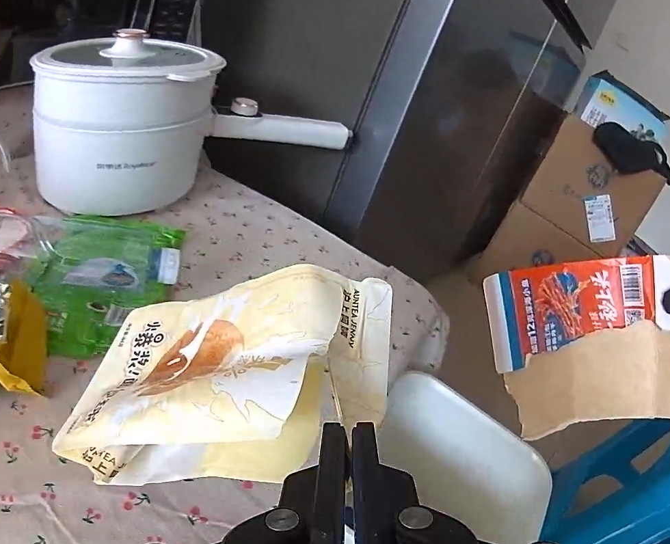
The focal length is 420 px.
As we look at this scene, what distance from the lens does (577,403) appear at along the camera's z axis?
24.5cm

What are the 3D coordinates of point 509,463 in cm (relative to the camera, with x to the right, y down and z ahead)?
(20.2, 21.6, 41.6)

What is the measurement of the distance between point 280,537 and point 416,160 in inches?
26.71

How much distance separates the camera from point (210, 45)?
28.04 inches

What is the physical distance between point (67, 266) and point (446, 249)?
3.115 feet

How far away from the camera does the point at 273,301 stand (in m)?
0.12

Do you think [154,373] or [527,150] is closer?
[154,373]

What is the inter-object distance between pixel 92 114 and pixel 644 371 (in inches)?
20.71

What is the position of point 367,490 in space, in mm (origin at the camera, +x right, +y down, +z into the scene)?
(7, 47, 82)

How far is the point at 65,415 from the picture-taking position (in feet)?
0.82

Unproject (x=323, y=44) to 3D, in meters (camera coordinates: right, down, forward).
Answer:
(-0.021, -0.363, 0.596)

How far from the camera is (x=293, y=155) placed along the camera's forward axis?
69.2cm

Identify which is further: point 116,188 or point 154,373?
point 116,188

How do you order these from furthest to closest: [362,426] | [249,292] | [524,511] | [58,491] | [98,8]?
[98,8]
[524,511]
[58,491]
[249,292]
[362,426]

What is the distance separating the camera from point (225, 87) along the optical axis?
28.34 inches

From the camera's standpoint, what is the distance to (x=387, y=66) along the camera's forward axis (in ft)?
1.83

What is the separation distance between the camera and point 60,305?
309 mm

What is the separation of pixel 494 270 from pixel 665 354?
1.05m

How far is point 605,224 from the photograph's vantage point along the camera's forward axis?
99.7 centimetres

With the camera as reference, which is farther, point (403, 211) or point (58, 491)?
point (403, 211)

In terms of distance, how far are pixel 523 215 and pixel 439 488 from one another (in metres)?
0.89

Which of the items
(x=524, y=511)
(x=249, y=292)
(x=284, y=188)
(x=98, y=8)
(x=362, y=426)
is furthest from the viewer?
(x=284, y=188)

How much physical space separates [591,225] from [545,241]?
5.77 inches
